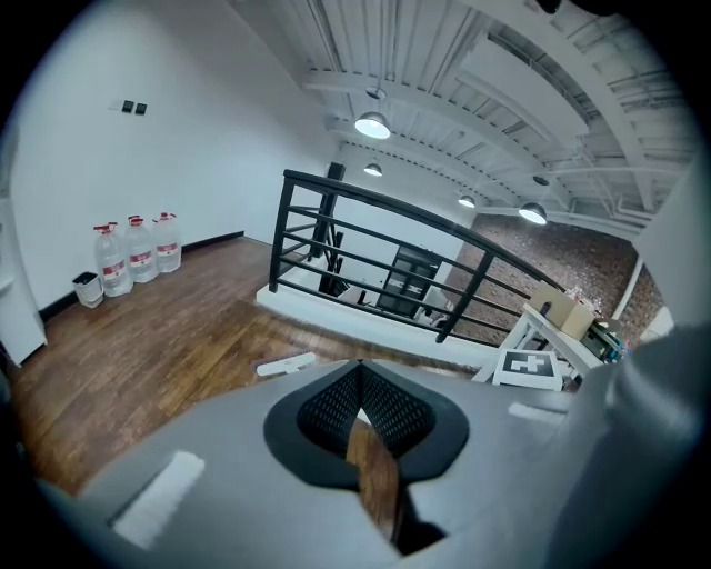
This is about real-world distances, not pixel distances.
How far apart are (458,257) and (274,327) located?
698.9 centimetres

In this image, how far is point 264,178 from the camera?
2.435 m

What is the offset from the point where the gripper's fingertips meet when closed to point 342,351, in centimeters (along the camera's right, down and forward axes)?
(-10.6, 42.0, 95.7)

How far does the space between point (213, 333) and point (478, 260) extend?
6619 millimetres

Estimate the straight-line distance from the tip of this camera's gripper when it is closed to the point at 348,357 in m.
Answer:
1.031

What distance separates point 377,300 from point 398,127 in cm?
620.1

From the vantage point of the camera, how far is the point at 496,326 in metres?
1.192

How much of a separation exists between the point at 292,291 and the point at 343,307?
0.444 m

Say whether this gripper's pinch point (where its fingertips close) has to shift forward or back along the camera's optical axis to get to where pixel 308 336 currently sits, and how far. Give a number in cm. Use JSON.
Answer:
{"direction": "forward", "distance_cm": 98.5}

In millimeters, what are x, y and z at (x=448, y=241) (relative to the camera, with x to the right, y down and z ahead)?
(3382, -1463, 5729)

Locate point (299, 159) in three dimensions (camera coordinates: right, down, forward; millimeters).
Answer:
(-1301, -2728, 3172)

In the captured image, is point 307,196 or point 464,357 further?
point 307,196

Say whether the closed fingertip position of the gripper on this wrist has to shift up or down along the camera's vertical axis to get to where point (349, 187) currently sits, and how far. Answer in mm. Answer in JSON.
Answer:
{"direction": "up", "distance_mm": 595}

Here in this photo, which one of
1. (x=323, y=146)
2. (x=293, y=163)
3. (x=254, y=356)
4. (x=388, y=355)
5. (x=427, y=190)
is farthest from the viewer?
(x=427, y=190)

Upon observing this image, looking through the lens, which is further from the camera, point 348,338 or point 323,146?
point 323,146

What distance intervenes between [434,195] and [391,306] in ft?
15.903

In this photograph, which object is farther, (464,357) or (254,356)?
(464,357)

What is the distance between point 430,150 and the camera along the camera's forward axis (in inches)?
139.93

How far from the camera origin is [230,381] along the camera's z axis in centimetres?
62.6

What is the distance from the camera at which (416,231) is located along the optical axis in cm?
566.8

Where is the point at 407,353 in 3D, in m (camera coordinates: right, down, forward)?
(0.388, 0.572, 1.222)

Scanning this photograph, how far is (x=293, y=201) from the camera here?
3703 mm

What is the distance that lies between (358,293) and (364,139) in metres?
5.004

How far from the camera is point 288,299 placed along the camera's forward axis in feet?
4.071

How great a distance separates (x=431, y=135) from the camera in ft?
9.591

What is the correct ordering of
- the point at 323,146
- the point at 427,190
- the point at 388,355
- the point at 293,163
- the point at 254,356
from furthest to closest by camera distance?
the point at 427,190 → the point at 323,146 → the point at 293,163 → the point at 388,355 → the point at 254,356

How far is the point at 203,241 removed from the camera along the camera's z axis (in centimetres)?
166.2
